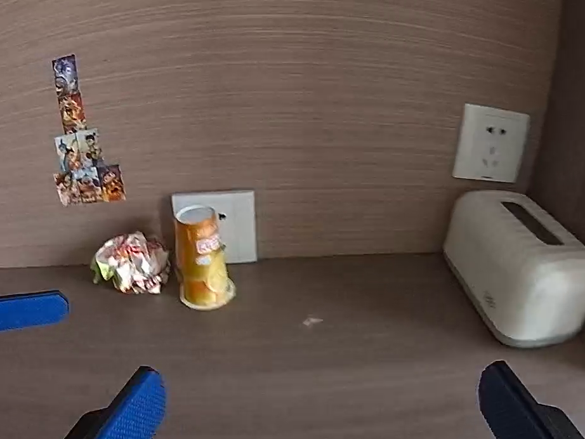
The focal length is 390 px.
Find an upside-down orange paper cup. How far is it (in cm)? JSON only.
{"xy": [202, 259], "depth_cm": 32.7}
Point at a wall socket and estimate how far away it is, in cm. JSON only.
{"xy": [491, 141], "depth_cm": 37.0}
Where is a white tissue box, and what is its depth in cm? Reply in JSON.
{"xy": [525, 268], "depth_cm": 28.2}
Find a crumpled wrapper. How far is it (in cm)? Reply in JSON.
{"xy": [132, 262], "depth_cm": 34.2}
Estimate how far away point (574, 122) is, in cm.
31.8
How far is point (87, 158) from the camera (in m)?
0.332
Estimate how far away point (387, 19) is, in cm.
29.9
